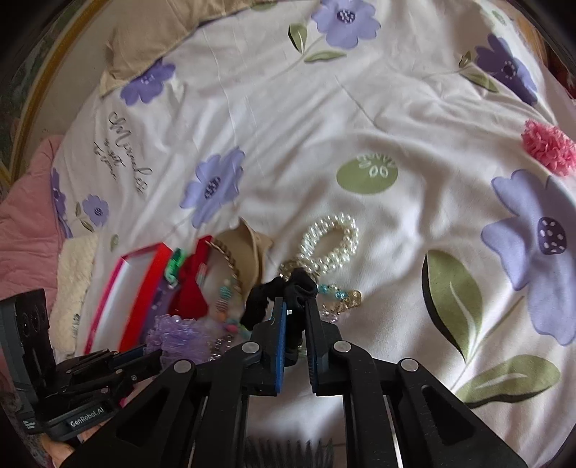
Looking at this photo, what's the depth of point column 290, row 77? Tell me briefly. Roughly 14.6 in.
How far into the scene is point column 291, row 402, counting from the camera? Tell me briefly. Approximately 4.7 in.
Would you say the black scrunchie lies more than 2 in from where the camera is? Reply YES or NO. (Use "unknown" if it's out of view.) YES.
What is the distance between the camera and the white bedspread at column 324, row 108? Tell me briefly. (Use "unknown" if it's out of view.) 13.1 in from the camera.
